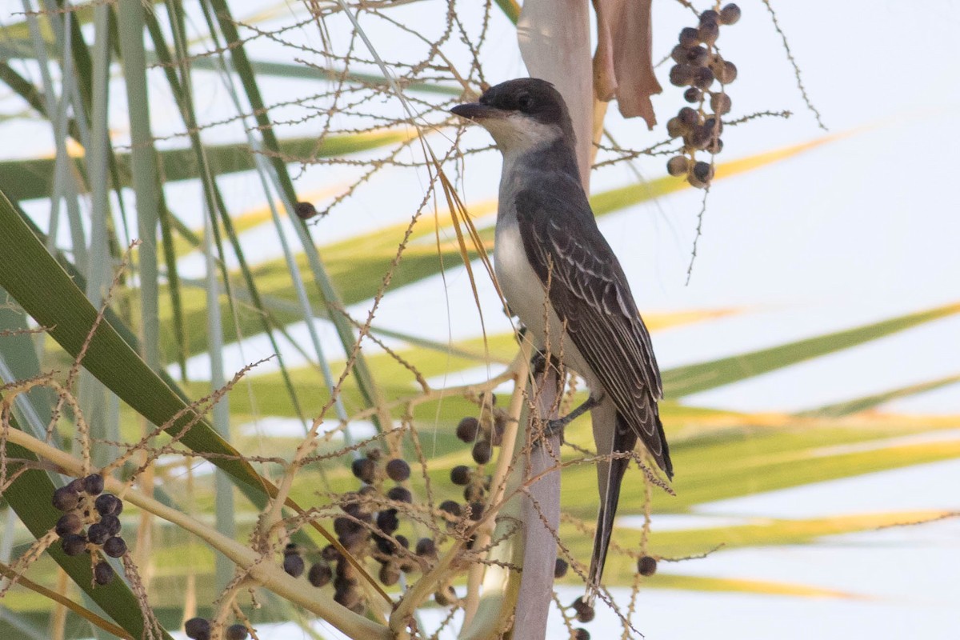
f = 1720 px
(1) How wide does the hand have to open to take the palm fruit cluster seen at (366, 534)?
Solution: 3.2 cm
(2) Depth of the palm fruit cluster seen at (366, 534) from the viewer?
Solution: 54.6 cm
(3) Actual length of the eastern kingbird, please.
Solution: 19.9 cm
